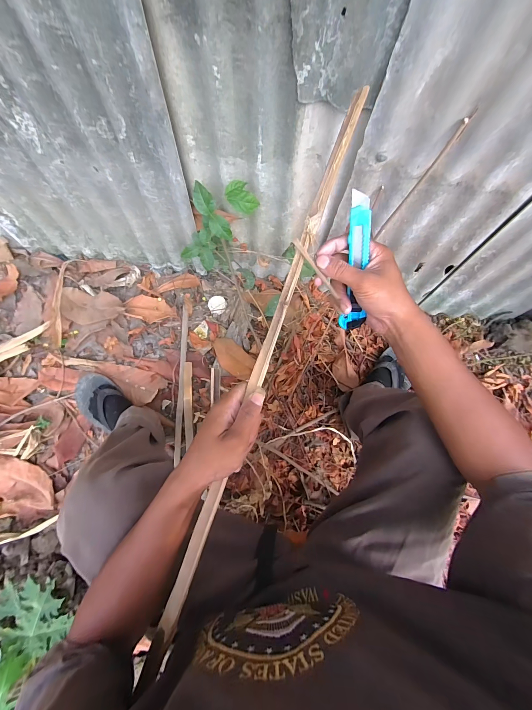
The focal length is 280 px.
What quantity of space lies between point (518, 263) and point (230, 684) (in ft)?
3.078

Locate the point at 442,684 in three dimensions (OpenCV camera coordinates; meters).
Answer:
(0.120, 0.224, 0.190)

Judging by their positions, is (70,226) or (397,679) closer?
(397,679)

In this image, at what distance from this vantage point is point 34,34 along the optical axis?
15.72 inches

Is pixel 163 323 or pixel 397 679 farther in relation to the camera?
pixel 163 323

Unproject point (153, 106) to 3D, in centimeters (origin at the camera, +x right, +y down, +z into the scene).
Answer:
(-18.8, -41.5, 46.4)

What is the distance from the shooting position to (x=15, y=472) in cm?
72.7

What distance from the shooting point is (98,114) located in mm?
503

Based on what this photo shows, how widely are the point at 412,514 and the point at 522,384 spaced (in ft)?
2.520

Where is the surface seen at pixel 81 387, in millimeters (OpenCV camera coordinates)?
(-529, 93, 797)

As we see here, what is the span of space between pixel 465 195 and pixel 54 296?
1118 millimetres

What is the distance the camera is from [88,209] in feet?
2.391

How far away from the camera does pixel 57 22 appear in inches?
15.59

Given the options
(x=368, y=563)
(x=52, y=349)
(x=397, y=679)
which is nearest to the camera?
(x=397, y=679)

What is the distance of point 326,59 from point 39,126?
21.40 inches

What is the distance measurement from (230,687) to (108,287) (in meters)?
0.892

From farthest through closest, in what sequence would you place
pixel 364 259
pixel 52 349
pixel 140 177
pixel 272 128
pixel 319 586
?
pixel 52 349, pixel 140 177, pixel 272 128, pixel 319 586, pixel 364 259

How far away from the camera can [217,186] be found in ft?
2.105

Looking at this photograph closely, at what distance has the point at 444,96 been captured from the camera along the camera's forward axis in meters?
0.423

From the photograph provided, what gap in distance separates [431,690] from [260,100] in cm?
73.7

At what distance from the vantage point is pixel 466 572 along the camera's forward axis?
288 millimetres

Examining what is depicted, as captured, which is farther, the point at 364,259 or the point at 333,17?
the point at 333,17

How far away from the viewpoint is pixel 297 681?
0.724ft
